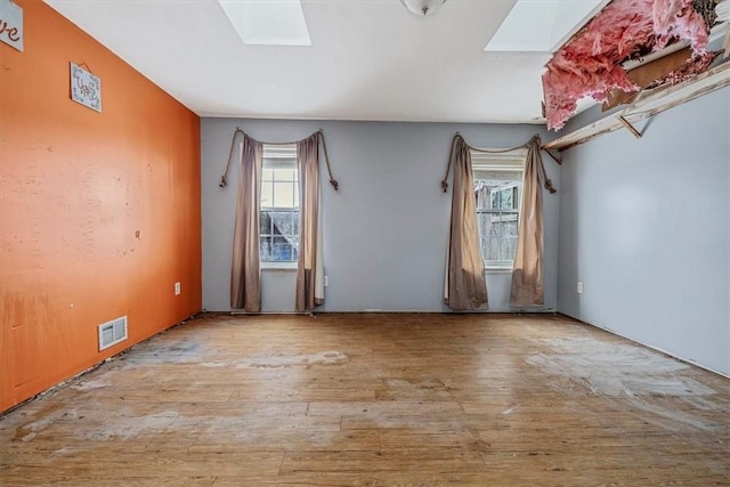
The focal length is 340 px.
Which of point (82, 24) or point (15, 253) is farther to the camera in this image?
point (82, 24)

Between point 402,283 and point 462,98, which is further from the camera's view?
point 402,283

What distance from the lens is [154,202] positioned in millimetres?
3160

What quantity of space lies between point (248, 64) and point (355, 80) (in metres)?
0.88

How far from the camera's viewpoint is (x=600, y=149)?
3.51 metres

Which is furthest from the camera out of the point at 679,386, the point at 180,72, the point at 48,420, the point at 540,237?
the point at 540,237

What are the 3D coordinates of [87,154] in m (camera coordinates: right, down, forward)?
(-1.88, -0.60, 2.33)

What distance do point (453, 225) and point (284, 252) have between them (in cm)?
205

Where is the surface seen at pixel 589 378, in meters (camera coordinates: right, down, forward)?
(1.50, 0.90, 2.31)

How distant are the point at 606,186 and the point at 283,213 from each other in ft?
11.4

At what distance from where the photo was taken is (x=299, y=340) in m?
3.10

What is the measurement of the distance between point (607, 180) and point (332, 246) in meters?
2.95

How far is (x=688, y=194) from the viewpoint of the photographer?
2.57 meters

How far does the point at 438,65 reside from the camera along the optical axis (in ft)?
8.88

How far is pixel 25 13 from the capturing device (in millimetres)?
1882

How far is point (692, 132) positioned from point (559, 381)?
2.07m

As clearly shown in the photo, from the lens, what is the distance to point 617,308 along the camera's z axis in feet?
10.8

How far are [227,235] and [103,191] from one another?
1.65 metres

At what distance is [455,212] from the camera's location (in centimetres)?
407

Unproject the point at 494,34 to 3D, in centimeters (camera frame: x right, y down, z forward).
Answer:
(86, -139, 230)

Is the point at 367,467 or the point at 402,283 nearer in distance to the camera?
the point at 367,467

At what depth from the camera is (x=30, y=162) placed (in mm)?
1891

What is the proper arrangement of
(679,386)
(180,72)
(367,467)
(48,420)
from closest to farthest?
(367,467) < (48,420) < (679,386) < (180,72)
